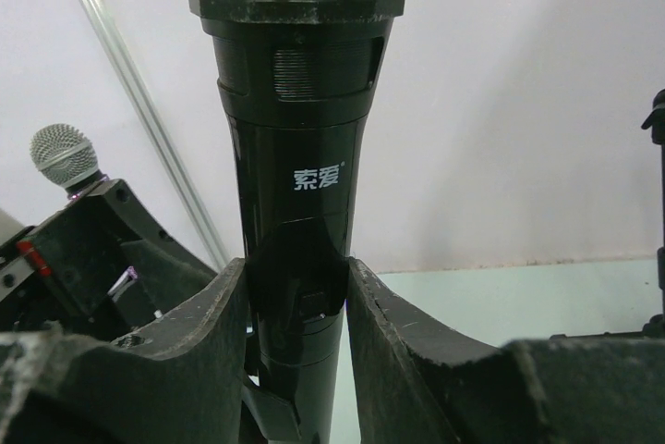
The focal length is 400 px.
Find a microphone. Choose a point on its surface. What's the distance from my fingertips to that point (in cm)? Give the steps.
Where the fingertips would meet: pixel (298, 269), depth ≈ 14.9 cm
Microphone: pixel (64, 157), depth ≈ 34.0 cm
Ahead = object depth - fingertip depth = 34.0 - 14.9 = 19.1 cm
Right of the fingertips ≈ -20.2 cm
Down from the fingertips ≈ -7.4 cm
Straight-line distance = √(ahead² + right² + down²) = √(19.1² + (-20.2)² + (-7.4)²) = 28.8 cm
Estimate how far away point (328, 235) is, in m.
0.12
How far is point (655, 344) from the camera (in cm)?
3.4
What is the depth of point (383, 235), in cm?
76.8
